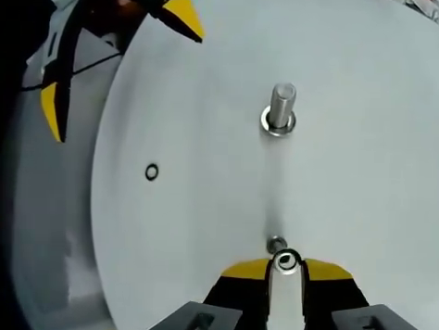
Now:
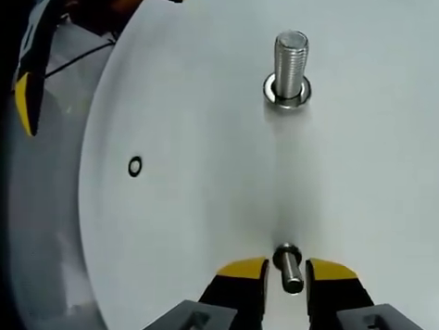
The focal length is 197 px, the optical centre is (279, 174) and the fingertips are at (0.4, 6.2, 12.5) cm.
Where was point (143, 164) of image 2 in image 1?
[159, 171]
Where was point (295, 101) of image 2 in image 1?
[284, 130]
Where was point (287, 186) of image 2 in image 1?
[277, 197]
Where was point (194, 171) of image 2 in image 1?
[203, 180]
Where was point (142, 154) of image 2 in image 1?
[157, 162]
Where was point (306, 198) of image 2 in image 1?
[291, 208]
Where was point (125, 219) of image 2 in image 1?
[141, 217]
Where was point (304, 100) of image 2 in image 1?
[290, 129]
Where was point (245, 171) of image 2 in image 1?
[244, 184]
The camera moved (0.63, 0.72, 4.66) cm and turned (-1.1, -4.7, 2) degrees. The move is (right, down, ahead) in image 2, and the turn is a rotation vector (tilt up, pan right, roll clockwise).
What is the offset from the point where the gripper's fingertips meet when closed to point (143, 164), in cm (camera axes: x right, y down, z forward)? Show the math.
Match in image 1: (159, 171)
Lens distortion: too large to triangulate
Depth ≈ 14.3 cm
Right of the camera ≈ -12.0 cm
Down from the camera ≈ -0.9 cm
Offset = (right, down, depth) - fingertips = (-12.0, -0.9, 14.3) - (0.4, 6.2, 12.5) = (-12.4, -7.1, 1.8) cm
If I closed now, would that point be between the fingertips? no
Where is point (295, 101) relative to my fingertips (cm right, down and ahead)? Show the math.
Match in image 1: (284, 130)
Lens distortion: too large to triangulate
Depth ≈ 13.6 cm
Right of the camera ≈ 1.2 cm
Down from the camera ≈ -5.3 cm
Offset = (right, down, depth) - fingertips = (1.2, -5.3, 13.6) - (0.4, 6.2, 12.5) = (0.8, -11.5, 1.1) cm
If I closed now, would that point be between the fingertips? no
